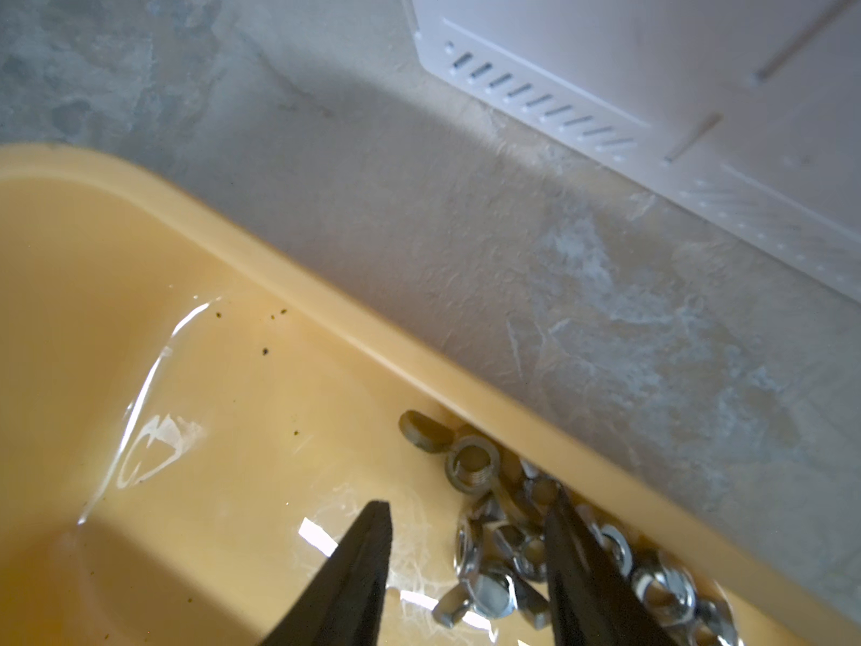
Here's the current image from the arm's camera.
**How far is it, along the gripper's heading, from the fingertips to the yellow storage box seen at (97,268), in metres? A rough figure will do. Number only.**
0.03

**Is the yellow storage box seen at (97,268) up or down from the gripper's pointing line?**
up

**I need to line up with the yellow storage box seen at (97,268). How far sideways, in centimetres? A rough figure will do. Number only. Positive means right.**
-10

